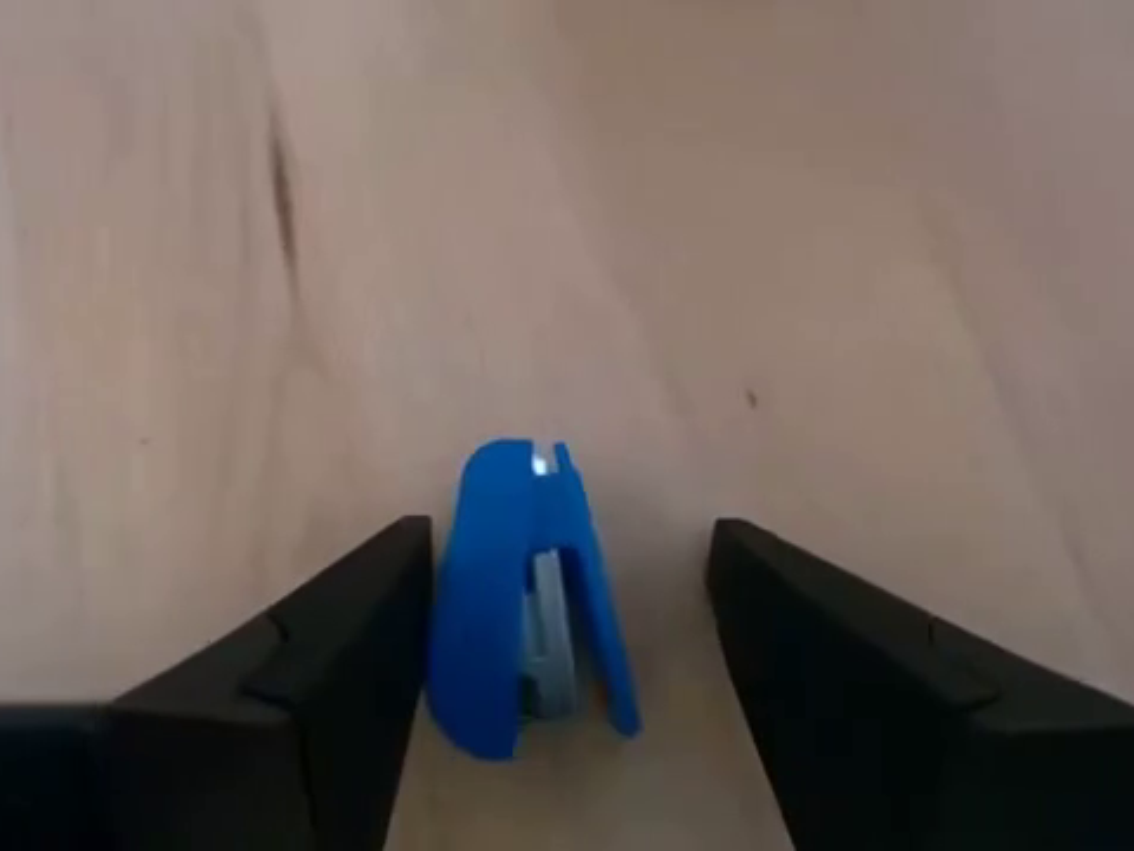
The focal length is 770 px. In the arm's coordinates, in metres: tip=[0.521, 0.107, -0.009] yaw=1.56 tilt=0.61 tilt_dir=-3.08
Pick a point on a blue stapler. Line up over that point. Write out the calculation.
Blue stapler: pixel (525, 613)
Going straight down, the gripper lands at: (584, 557)
Gap right in the picture ≈ -0.009 m
Gap up in the picture ≈ -0.008 m
Picture right, in the arm's axes = (cos(yaw), sin(yaw)) = (cos(1.56), sin(1.56)) = (0.011, 1.000)
Picture up, in the arm's axes = (-sin(yaw), cos(yaw)) = (-1.000, 0.011)
Move = gap right × picture right + gap up × picture up = -0.009 × (0.011, 1.000) + (-0.008) × (-1.000, 0.011) = (0.008, -0.009) m
Goal = tip + move = (0.521, 0.107) + (0.008, -0.009) = (0.529, 0.098) m
Distance to move = √(0.008² + (-0.009)²) = 0.012 m
Already lined up (within 0.02 m)? 0.012 < 0.02, so yes
